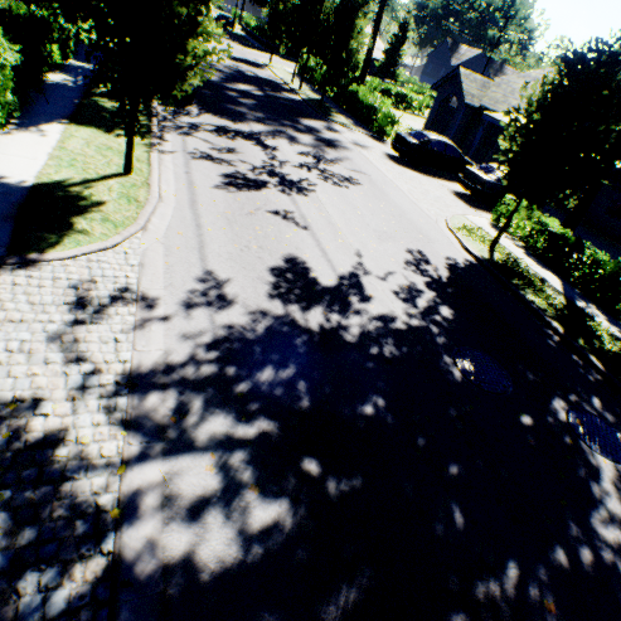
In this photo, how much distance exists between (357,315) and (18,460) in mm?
5094

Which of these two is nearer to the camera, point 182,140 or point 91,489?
point 91,489

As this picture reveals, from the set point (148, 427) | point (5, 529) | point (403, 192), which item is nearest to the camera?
point (5, 529)

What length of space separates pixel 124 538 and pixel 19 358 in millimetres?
2390

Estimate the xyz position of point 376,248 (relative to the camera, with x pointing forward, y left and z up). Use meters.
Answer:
(10.11, -1.70, 1.62)

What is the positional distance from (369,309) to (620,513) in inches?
188

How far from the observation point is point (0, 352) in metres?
4.75

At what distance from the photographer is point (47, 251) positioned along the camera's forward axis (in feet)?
20.4

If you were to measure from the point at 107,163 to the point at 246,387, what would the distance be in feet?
22.5

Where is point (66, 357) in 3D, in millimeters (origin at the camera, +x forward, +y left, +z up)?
(4950, 2805, -504)

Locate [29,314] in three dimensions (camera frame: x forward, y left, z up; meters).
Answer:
(5.28, 3.45, -0.01)

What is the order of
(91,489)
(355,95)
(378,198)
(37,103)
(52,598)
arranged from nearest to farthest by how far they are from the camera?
1. (52,598)
2. (91,489)
3. (37,103)
4. (378,198)
5. (355,95)

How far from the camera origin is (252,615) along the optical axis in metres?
3.56

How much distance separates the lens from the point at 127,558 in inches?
143

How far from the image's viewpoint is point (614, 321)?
10.8 meters

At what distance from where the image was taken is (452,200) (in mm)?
16331

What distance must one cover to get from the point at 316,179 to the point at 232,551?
1135 cm

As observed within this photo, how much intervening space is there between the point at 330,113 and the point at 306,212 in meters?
16.4

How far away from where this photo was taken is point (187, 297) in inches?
253

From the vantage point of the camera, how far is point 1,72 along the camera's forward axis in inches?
336

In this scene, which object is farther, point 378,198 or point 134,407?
point 378,198

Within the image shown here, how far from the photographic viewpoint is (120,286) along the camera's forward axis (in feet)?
20.2
